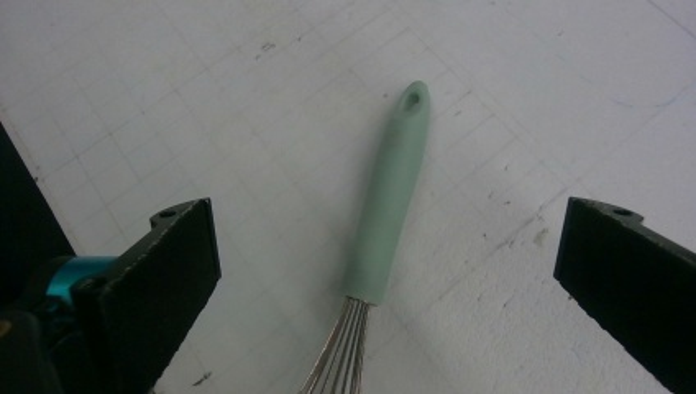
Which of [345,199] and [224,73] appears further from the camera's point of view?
[224,73]

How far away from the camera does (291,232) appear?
0.650 feet

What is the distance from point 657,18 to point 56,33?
39.0cm

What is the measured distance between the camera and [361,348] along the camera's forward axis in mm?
178

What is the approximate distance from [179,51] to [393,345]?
0.725 ft

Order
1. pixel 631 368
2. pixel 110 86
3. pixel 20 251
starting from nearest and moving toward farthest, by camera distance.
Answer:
1. pixel 631 368
2. pixel 20 251
3. pixel 110 86

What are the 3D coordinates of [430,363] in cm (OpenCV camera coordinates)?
(4.2, 8.4, 17.9)

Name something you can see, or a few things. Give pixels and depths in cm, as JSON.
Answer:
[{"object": "handle", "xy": [393, 197], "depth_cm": 17.6}]

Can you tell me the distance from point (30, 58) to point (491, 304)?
12.72 inches

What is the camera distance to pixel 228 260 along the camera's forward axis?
0.196 meters

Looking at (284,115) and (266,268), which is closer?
(266,268)

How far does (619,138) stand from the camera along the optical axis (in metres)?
0.205

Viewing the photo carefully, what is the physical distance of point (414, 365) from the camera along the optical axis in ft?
0.588

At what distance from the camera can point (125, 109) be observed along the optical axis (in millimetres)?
221

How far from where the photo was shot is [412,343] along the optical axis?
0.182 m

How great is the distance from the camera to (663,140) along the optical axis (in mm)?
203

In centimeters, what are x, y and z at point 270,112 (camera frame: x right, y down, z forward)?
(-4.7, -5.1, 21.7)

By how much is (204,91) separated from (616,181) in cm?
24.8
